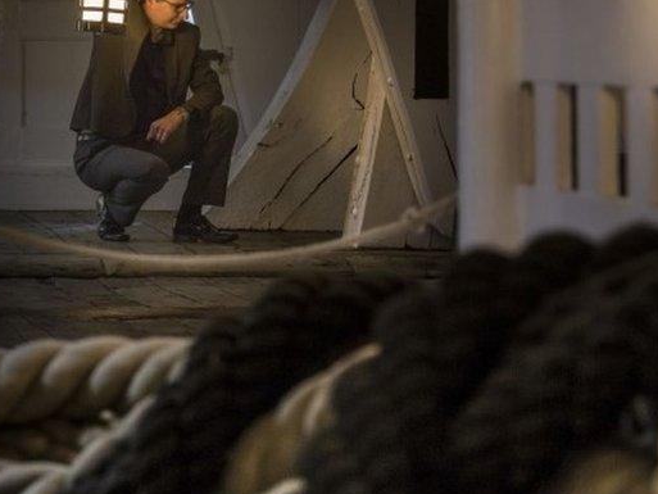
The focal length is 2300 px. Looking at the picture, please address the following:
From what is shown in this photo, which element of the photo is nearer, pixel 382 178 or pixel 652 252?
pixel 652 252

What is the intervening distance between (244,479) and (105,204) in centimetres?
1253

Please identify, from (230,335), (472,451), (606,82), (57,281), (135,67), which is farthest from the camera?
(135,67)

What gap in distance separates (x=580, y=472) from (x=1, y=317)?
9.06m

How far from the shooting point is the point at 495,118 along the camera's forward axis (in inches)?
139

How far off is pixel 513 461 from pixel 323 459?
0.73 ft

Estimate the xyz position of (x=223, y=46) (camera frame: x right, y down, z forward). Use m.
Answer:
(-0.76, -1.45, 16.71)

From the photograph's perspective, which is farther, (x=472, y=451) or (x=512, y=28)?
(x=512, y=28)

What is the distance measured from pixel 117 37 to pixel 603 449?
13020 millimetres

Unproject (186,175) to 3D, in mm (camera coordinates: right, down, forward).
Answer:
(-1097, -553, 17725)

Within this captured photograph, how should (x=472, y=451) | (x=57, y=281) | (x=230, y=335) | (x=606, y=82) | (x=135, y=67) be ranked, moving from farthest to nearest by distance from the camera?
1. (x=135, y=67)
2. (x=57, y=281)
3. (x=606, y=82)
4. (x=230, y=335)
5. (x=472, y=451)

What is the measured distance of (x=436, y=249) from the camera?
1451 centimetres

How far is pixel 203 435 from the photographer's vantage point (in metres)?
2.60

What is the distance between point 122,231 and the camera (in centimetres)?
1502

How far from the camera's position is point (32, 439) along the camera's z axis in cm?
321

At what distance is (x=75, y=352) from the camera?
319 cm

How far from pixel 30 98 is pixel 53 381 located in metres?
14.5

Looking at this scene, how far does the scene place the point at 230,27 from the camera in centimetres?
1681

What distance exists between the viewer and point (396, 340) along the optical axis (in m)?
2.32

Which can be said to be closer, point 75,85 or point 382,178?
point 382,178

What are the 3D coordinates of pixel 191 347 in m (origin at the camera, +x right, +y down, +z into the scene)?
(-0.17, 0.12, 2.79)

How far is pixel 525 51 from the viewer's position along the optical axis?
353 centimetres

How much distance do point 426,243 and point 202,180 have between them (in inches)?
61.4
